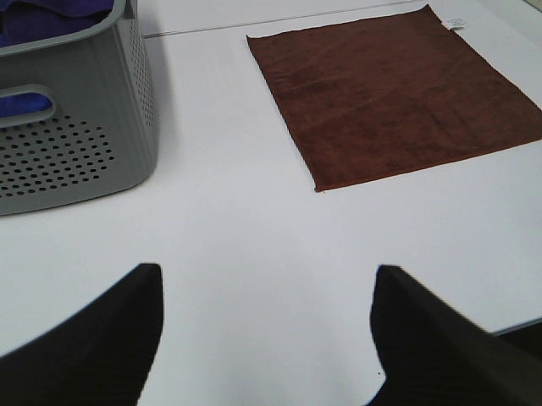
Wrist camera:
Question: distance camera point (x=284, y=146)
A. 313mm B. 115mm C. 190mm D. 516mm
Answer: D

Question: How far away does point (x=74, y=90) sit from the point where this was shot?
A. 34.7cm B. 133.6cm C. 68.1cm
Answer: A

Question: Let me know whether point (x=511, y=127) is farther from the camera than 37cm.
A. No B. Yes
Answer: B

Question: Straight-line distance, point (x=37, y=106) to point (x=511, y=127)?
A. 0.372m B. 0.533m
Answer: B

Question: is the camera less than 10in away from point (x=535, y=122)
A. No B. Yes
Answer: A

